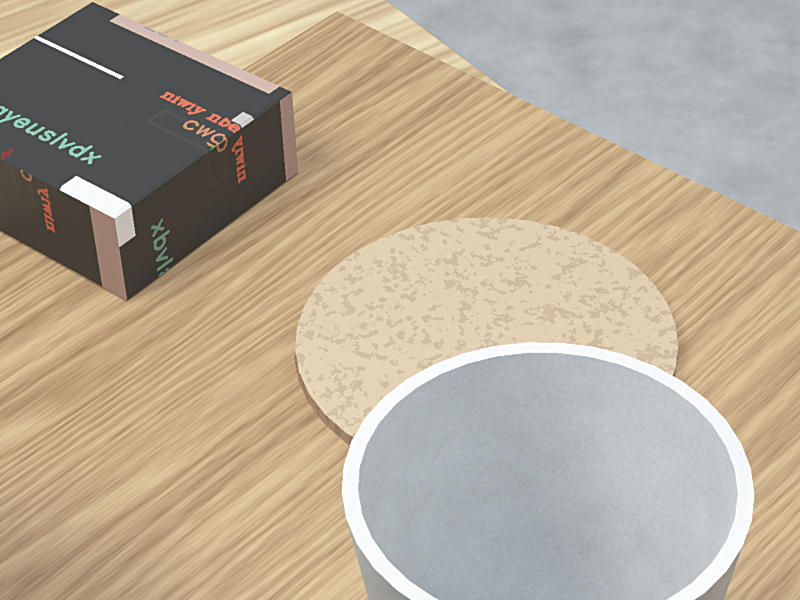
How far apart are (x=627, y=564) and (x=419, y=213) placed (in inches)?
7.02

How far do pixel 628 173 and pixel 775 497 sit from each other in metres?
0.135

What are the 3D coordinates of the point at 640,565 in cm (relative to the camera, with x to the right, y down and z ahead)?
(5.1, 5.7, 42.3)

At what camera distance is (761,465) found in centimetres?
49.9

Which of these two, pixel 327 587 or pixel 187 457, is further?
pixel 187 457

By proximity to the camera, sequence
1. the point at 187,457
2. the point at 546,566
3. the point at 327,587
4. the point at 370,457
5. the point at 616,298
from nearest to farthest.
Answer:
1. the point at 370,457
2. the point at 546,566
3. the point at 327,587
4. the point at 187,457
5. the point at 616,298

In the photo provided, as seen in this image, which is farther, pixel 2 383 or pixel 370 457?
pixel 2 383

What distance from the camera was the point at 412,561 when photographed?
1.365 ft

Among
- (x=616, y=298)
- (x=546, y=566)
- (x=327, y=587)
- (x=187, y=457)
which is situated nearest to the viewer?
(x=546, y=566)

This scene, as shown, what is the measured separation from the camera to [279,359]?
53.3cm

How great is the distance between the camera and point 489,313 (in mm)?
538

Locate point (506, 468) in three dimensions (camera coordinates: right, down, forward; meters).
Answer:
(0.023, 0.036, 0.421)

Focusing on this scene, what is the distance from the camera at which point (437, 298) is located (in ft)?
1.784

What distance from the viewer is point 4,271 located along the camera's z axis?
56.3cm

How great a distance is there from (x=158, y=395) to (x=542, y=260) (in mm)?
114

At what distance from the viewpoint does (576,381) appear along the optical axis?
0.408m

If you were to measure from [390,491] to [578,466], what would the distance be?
0.144 feet

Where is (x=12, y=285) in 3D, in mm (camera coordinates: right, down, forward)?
(-109, -4, 559)

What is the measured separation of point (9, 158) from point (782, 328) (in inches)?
8.56

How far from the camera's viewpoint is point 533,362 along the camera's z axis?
407 millimetres

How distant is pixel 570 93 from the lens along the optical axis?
78.29 inches

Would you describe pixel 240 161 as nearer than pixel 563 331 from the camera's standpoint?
No

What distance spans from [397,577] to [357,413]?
15.1 centimetres
